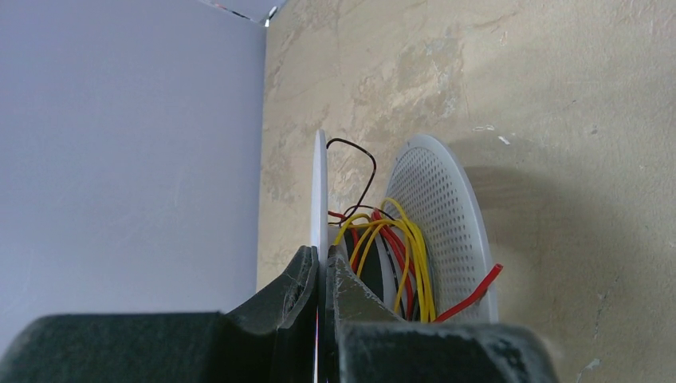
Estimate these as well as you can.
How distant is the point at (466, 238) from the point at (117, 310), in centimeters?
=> 51.7 centimeters
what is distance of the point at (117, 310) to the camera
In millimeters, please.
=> 476 millimeters
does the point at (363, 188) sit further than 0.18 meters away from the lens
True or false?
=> true
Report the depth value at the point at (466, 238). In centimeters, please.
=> 14.4 centimeters
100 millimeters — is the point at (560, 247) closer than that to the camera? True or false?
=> false
